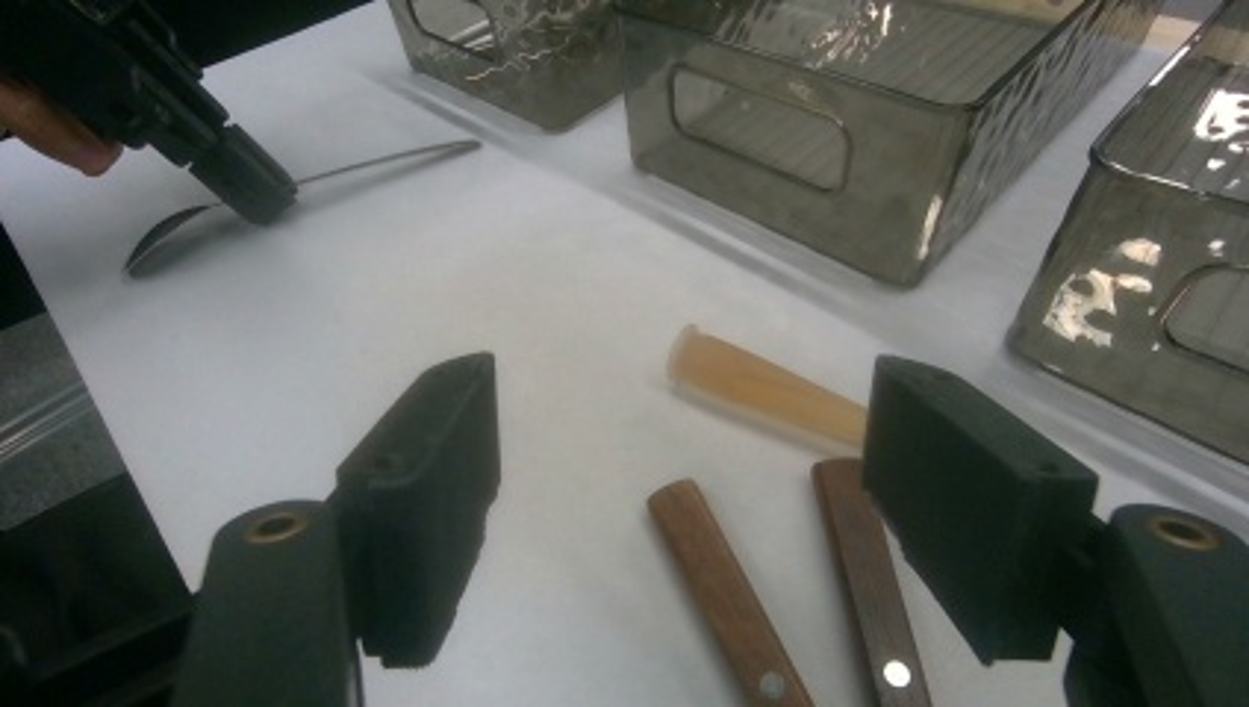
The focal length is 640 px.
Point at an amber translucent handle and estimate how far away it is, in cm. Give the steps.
Pixel: (740, 378)
Opposite edges: (758, 416), (779, 368)
Size in pixels = √((779 − 758)² + (416 − 368)²) = 52 px
Real size ≈ 1.8 cm
Depth = focal length × real size / size in pixels = 640 × 1.8 / 52 = 22.2 cm
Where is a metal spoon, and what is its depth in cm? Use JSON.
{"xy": [157, 237], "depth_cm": 30.4}
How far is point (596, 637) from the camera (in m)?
0.17
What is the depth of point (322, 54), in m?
0.44
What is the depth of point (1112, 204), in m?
0.17
